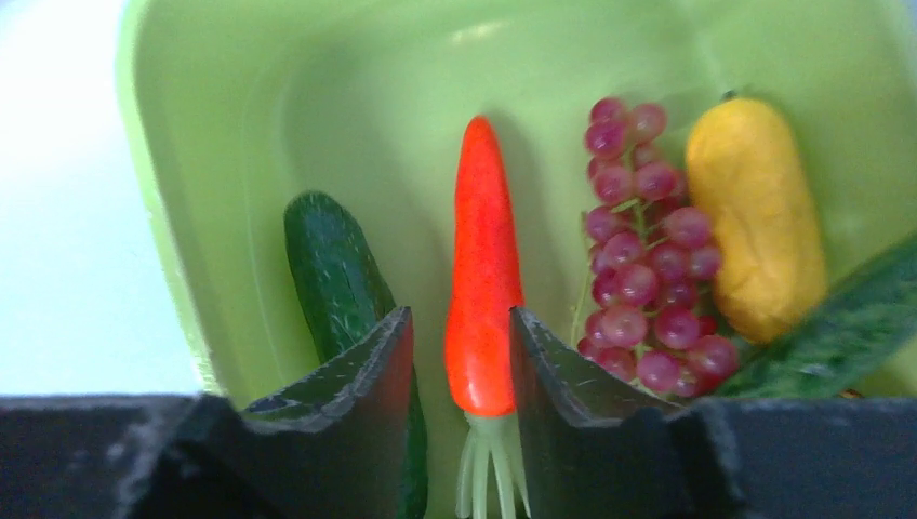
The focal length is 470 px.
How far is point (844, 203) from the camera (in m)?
0.201
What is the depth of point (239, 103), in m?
0.228
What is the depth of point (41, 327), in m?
0.252
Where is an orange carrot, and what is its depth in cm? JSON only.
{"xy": [486, 269], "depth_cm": 21.4}
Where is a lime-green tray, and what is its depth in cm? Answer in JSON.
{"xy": [291, 96], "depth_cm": 24.3}
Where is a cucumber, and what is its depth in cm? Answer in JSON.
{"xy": [858, 327], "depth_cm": 16.4}
